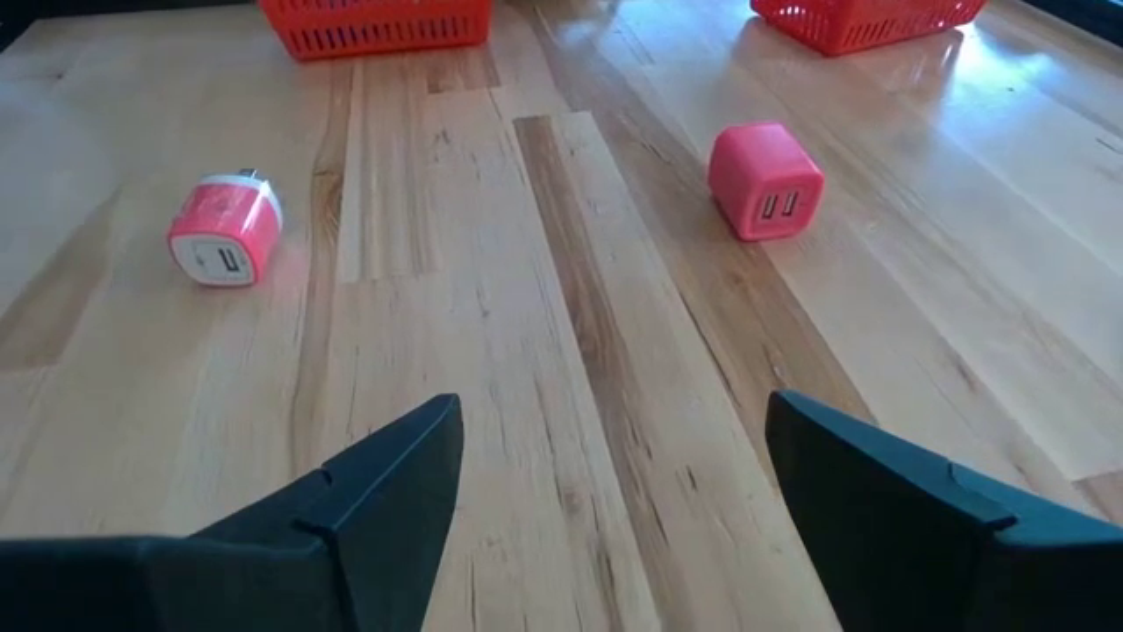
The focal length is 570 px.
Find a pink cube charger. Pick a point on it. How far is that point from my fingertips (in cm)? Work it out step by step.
Where the fingertips would meet: at (628, 412), depth ≈ 10.9 cm
Pink cube charger: at (765, 176), depth ≈ 22.0 cm
Forward = object depth - fingertip depth = 22.0 - 10.9 = 11.1 cm
Right of the fingertips ≈ 6.4 cm
Down from the fingertips ≈ -7.2 cm
Total distance = √(forward² + right² + down²) = √(11.1² + 6.4² + (-7.2)²) = 14.7 cm
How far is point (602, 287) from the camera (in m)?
0.225
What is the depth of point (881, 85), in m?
0.341
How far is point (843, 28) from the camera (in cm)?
34.6
